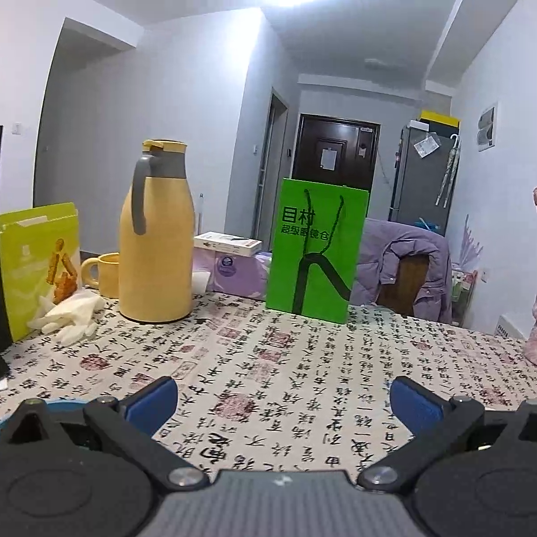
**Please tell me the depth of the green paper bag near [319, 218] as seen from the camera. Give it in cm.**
Roughly 64.5 centimetres.

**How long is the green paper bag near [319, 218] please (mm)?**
It comes to about 274 millimetres.

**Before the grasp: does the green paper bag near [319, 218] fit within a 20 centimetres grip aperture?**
Yes

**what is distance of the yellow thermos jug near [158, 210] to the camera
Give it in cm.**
The yellow thermos jug near [158, 210] sits about 50.6 centimetres away.

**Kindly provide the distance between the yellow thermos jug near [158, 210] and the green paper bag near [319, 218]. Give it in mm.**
My estimate is 309 millimetres.

